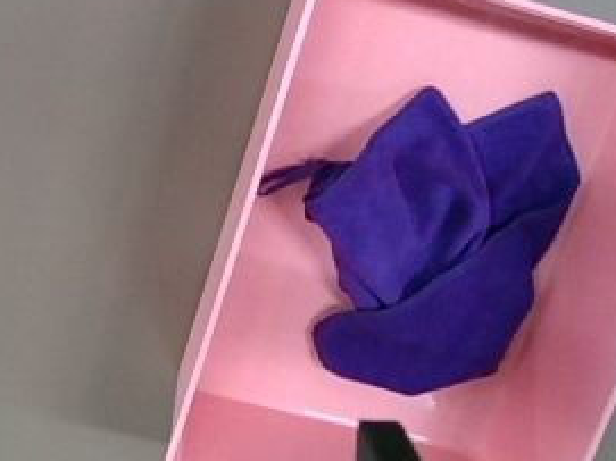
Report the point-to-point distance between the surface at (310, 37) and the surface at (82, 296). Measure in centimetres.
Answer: Looks like 22.7 centimetres.
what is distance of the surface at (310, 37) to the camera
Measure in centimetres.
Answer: The depth is 54.8 centimetres.
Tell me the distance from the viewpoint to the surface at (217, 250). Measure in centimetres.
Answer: Looks like 58.4 centimetres.
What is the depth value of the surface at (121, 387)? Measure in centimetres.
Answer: It's roughly 61.2 centimetres from the lens.
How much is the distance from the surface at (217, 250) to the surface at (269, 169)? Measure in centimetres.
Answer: That's roughly 6.4 centimetres.
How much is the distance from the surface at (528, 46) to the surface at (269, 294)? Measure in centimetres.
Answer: I get 23.2 centimetres.
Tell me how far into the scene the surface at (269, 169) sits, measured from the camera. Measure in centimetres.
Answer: That's 57.4 centimetres.
